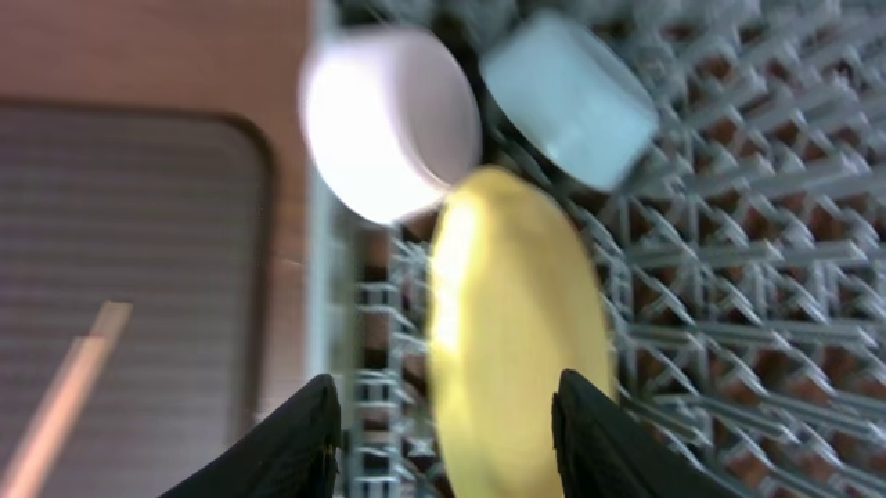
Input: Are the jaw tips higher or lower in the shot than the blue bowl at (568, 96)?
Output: lower
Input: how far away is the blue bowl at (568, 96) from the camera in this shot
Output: approx. 28.0 cm
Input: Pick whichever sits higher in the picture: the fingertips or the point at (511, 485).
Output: the fingertips
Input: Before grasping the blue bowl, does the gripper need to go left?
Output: no
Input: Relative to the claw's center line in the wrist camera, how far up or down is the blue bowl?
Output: 4.1 cm up
